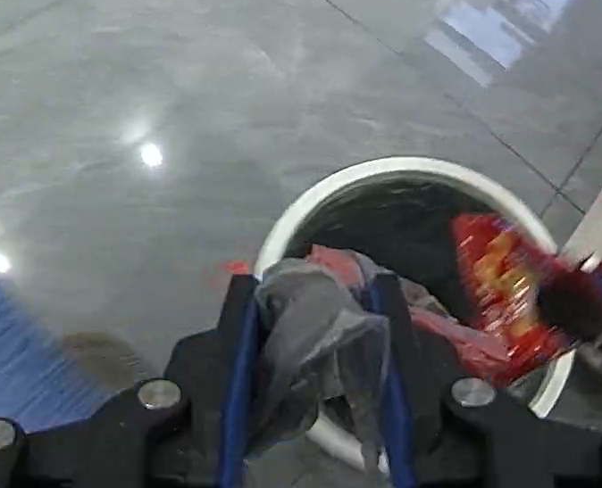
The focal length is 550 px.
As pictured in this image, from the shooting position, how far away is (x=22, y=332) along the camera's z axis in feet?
0.481

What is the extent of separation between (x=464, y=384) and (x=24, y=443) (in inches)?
2.73

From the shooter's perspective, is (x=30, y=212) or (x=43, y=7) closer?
(x=30, y=212)

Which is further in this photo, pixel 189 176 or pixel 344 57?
pixel 344 57

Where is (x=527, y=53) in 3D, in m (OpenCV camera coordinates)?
(0.399, -0.323, 0.860)

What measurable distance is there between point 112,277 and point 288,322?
566mm

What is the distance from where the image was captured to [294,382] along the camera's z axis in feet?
0.347

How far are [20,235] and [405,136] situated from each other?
0.538 m

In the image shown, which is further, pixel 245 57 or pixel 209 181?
pixel 245 57

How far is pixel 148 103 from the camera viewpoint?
731 millimetres

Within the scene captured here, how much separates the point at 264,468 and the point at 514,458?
0.537 meters

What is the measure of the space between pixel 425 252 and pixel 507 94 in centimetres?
45.3

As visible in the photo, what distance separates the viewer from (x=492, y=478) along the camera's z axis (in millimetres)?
66

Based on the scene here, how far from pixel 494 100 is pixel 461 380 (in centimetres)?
80.7

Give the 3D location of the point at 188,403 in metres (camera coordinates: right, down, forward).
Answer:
(-0.017, 0.025, 0.082)

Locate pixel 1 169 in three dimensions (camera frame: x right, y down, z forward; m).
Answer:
(-0.410, -0.087, 0.666)

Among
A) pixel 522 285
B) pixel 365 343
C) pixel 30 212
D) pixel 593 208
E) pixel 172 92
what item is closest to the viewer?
pixel 365 343

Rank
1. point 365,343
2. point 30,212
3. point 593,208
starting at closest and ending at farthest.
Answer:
point 365,343
point 593,208
point 30,212

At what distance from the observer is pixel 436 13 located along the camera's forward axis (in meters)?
0.869

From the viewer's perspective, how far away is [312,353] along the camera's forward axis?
0.335 feet

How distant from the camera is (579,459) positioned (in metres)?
0.070

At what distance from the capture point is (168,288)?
631mm

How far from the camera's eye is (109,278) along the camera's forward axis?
629 millimetres
